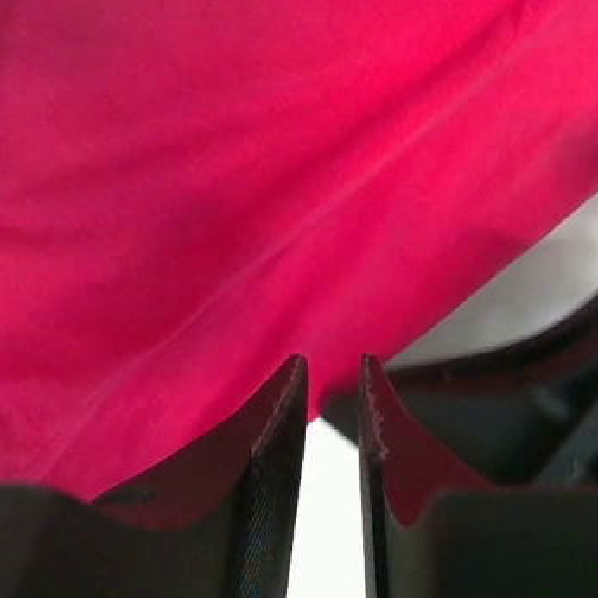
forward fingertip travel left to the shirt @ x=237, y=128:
3.4 inches.
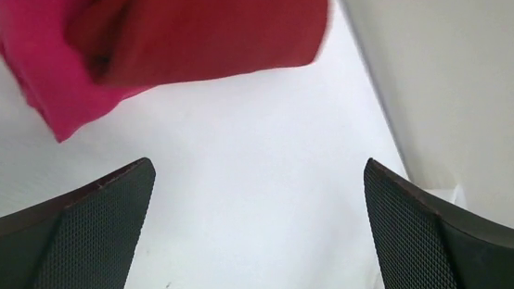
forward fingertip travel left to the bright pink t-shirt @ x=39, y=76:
2.5 inches.
